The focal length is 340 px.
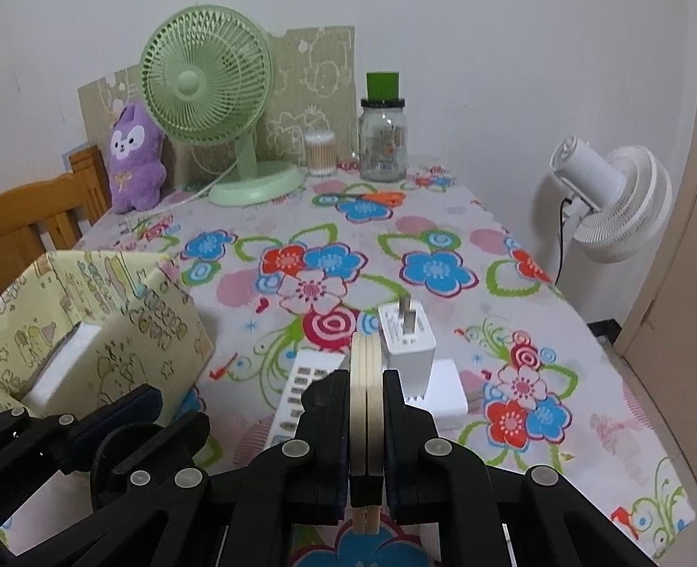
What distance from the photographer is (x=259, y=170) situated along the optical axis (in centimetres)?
58.2

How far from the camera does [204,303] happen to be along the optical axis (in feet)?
1.066

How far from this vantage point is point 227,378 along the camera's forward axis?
0.247 meters

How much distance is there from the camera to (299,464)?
71mm

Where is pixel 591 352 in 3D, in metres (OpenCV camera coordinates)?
(0.211, 0.059, 0.240)

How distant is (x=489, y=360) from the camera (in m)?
0.247

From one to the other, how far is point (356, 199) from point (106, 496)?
1.561 feet

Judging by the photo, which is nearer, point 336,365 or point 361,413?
point 361,413

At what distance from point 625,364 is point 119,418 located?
1521 millimetres

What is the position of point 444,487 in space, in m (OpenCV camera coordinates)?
(0.021, 0.046, 0.065)

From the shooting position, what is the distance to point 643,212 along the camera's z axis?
44.8cm

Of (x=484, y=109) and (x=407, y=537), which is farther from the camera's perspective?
(x=484, y=109)

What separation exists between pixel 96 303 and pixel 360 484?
29.8cm

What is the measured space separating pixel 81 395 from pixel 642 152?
0.886 metres

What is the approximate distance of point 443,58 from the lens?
21.54 inches

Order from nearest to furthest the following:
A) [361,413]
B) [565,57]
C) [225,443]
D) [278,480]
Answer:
[278,480], [361,413], [225,443], [565,57]

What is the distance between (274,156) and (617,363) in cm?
139.5

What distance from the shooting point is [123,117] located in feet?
1.661

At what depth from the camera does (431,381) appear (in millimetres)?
208

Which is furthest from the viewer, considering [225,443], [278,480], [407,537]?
[225,443]

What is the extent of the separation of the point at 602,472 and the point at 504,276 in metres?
0.222

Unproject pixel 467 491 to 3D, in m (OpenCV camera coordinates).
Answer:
(0.024, 0.043, 0.059)

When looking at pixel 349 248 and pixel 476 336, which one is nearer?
pixel 476 336
